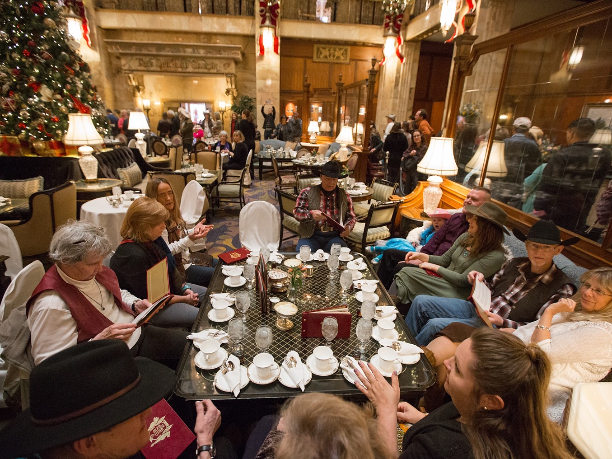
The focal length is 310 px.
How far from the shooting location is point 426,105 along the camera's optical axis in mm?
12148

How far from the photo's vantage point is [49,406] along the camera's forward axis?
31.3 inches

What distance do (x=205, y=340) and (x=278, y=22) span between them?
12842 mm

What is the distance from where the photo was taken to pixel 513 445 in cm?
105

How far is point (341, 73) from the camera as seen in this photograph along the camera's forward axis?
12.8 metres

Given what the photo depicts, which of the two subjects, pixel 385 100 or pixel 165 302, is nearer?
pixel 165 302

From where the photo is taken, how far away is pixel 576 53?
118 inches

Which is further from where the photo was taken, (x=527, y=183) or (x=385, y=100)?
(x=385, y=100)

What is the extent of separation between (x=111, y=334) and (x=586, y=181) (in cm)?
385

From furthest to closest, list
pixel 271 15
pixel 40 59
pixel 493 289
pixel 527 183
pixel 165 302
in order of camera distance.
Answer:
pixel 271 15, pixel 40 59, pixel 527 183, pixel 493 289, pixel 165 302

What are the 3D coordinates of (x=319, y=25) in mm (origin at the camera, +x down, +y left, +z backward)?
(-7796, -512, -11760)

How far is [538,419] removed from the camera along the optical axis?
3.43ft

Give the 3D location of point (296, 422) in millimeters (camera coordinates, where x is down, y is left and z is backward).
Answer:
(547, 25, -872)

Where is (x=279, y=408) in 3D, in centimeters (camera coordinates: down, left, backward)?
(98, 14, -168)

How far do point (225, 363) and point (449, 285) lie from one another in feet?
6.76

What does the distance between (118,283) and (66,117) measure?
17.9 ft

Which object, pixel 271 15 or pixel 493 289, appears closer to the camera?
pixel 493 289

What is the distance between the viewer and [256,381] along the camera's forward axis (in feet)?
4.79

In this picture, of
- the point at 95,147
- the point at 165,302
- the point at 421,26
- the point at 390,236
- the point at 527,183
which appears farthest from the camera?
the point at 421,26

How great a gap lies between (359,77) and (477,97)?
32.3ft

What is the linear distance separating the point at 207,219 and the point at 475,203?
4.69 m

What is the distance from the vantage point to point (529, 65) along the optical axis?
3491 millimetres

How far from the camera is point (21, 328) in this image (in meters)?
1.54
